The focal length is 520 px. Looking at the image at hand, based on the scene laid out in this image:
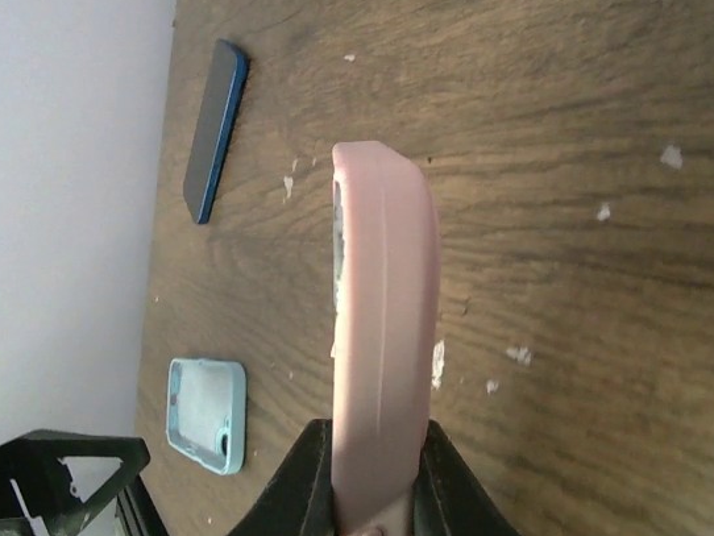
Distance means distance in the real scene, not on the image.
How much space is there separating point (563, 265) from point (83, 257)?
0.62 m

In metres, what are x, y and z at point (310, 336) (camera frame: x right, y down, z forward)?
(-0.026, 0.038, 0.287)

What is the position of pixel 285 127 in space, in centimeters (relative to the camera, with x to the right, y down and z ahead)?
(-4.6, -9.1, 33.1)

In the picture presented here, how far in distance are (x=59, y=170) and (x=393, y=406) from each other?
0.66 metres

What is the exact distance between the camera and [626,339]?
14.1 cm

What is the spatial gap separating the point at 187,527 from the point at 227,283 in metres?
0.22

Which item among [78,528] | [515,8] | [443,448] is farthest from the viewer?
[78,528]

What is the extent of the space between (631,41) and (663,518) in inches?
5.16

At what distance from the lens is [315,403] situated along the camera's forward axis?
0.28 meters

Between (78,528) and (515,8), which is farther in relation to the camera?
(78,528)

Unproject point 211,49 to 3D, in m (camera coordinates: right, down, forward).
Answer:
(-0.133, -0.200, 0.469)

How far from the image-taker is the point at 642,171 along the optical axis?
14.1 centimetres

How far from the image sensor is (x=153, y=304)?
22.93 inches

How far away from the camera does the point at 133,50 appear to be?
634mm

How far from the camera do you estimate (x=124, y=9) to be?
0.62 meters

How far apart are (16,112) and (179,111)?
0.649 feet

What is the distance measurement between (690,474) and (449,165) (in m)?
0.13

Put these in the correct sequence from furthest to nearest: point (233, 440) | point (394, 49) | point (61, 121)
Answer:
point (61, 121) > point (233, 440) > point (394, 49)

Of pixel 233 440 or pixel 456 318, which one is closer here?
pixel 456 318

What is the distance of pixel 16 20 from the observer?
0.57 m

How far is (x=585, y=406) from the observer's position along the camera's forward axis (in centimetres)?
15.0

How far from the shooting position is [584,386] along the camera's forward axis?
0.495ft
